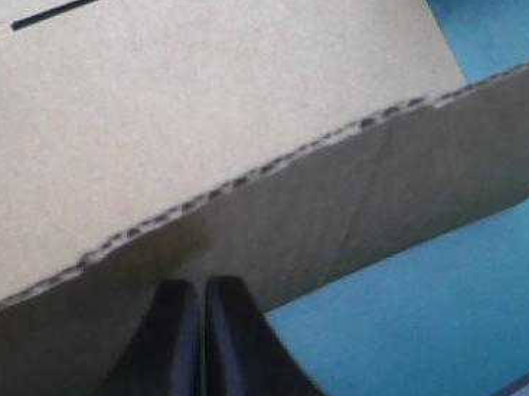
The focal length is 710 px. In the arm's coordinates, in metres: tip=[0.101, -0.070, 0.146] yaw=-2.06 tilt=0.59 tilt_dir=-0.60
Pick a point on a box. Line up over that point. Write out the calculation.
Box: pixel (257, 111)
Where the gripper would land: (183, 322)
Error right in the image: about 0.023 m
Error up in the image: about 0.060 m
Image right, in the arm's axes = (cos(yaw), sin(yaw)) = (cos(-2.06), sin(-2.06)) = (-0.470, -0.883)
Image up, in the arm's axes = (-sin(yaw), cos(yaw)) = (0.883, -0.470)
Move = error right * image right + error up * image up = 0.023 * (-0.470, -0.883) + 0.060 * (0.883, -0.470) = (0.042, -0.049) m
Target = tip + move = (0.101, -0.070) + (0.042, -0.049) = (0.143, -0.119) m
Length of the move = sqrt(0.042^2 + (-0.049)^2) = 0.065 m
Lined up to begin with (within 0.02 m)? 0.065 >= 0.02, so no
